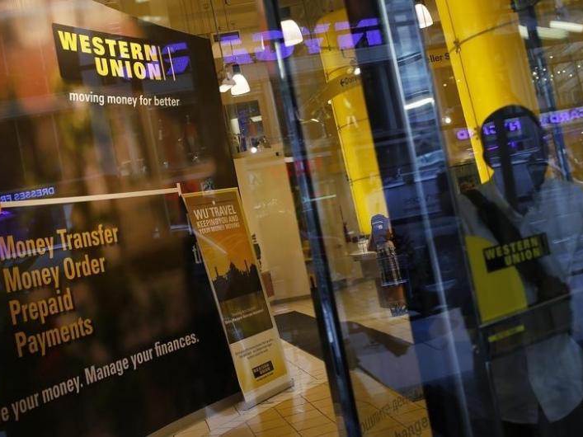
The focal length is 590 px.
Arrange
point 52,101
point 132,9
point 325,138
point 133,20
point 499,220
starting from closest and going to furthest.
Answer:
point 499,220
point 325,138
point 52,101
point 133,20
point 132,9

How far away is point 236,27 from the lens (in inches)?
379

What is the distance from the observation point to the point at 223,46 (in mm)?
9599

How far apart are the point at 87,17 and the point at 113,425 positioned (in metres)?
3.12

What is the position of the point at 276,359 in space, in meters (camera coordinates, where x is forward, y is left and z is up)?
(5.52, 0.14, -1.33)

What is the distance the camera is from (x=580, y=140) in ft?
11.9

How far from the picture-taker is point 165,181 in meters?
5.08

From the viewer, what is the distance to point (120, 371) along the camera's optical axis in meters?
4.39

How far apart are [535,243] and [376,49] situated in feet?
3.18

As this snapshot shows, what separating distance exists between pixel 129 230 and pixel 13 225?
994mm

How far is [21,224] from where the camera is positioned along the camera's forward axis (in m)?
3.86

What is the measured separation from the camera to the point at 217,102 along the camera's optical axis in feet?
18.8

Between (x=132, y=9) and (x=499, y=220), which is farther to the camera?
(x=132, y=9)

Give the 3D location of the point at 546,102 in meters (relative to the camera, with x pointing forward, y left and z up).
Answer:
(3.52, -1.54, 0.70)

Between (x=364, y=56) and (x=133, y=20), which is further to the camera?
(x=133, y=20)

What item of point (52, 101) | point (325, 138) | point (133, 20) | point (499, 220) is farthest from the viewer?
point (133, 20)

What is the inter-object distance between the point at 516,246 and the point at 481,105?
234 centimetres

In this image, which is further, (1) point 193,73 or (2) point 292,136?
(1) point 193,73

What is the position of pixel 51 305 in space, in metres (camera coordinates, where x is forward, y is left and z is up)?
(3.95, 1.60, -0.58)

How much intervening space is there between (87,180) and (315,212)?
105 inches

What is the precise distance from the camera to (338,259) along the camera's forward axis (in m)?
2.45

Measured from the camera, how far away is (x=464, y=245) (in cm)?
215

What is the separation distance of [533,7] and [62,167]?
3.40 metres
